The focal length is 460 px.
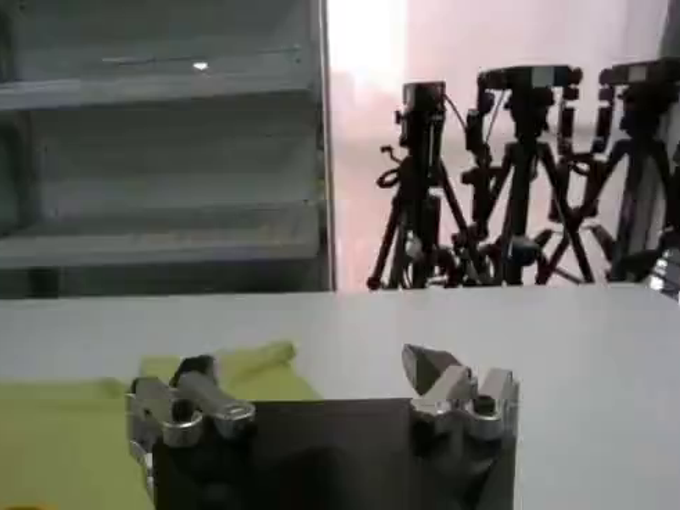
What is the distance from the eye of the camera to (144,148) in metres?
1.323

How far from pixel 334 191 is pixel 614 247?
0.751m

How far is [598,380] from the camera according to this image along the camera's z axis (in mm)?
406

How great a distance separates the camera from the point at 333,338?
485 millimetres

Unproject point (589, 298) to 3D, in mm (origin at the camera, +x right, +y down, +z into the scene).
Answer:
(298, 52, 568)

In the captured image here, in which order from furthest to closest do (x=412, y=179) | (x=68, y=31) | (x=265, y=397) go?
(x=68, y=31) → (x=412, y=179) → (x=265, y=397)

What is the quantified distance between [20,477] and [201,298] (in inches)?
12.25

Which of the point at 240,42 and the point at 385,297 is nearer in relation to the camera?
the point at 385,297

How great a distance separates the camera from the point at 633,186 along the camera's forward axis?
45.75 inches

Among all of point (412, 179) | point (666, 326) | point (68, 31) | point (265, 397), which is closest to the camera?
point (265, 397)

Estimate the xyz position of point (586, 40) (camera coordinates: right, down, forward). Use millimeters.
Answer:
(754, -656, 1466)

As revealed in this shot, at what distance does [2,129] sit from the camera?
4.077 ft

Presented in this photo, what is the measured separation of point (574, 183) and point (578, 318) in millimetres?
1024

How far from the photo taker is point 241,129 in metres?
1.310

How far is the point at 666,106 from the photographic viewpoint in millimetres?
1109

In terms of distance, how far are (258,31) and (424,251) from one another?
2.511ft

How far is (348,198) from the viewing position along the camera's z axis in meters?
1.388

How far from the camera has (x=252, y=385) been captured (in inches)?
15.97

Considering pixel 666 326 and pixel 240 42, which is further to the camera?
pixel 240 42

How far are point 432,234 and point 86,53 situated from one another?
1098 mm

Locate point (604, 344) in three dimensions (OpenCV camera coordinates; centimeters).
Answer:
(25.8, 8.7, 46.3)

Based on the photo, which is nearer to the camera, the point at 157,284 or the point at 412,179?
the point at 412,179

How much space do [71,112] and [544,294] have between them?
1.347 m
